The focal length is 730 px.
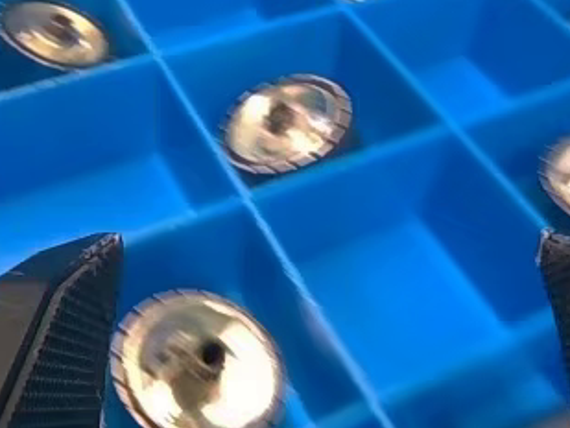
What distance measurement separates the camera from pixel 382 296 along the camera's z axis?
7.47 inches

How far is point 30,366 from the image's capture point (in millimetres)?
70

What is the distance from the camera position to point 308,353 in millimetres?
154

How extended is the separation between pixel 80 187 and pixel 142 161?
0.019 meters

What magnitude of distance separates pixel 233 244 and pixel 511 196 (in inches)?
2.57

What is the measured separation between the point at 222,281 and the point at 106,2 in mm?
92

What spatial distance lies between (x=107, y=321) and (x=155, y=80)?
105 mm

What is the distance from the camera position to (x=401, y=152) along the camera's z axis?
7.01 inches

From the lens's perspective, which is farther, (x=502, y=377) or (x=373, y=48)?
(x=373, y=48)

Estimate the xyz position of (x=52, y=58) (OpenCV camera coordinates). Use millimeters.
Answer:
(-62, -42, 190)

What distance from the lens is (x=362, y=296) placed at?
18.9 centimetres

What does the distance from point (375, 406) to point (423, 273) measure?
2.56 inches

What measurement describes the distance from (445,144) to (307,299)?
2.37 inches

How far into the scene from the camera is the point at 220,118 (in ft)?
0.686

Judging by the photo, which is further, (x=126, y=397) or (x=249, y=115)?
(x=249, y=115)

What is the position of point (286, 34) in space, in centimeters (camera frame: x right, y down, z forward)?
(0.1, -5.0, 20.2)

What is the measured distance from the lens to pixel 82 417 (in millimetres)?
85

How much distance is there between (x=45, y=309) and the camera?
3.04 inches

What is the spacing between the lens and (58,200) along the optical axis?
19.5 centimetres

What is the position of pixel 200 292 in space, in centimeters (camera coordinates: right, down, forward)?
(-1.8, 1.7, 15.8)
